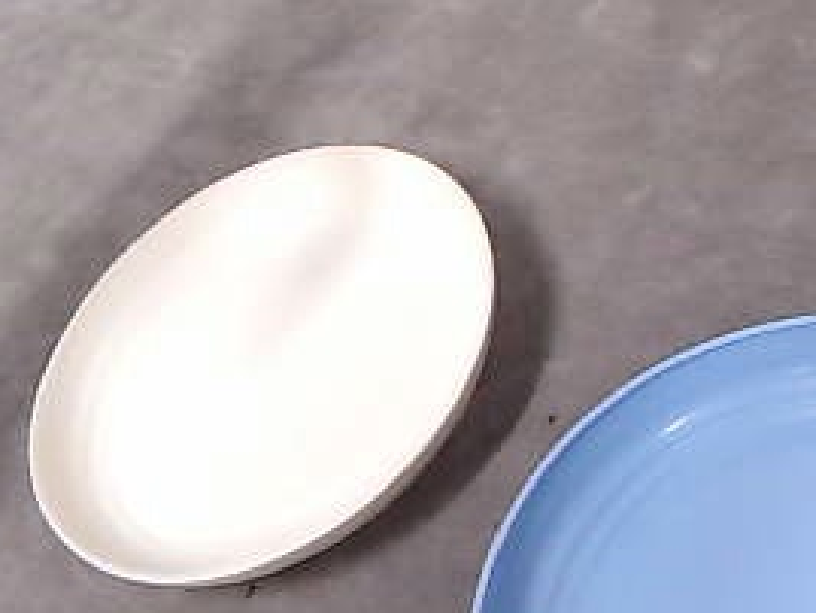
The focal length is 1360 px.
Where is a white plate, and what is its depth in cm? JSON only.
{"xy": [265, 368], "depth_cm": 53.5}
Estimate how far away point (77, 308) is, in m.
0.626
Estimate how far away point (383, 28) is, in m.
0.646
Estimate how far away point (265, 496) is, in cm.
48.9
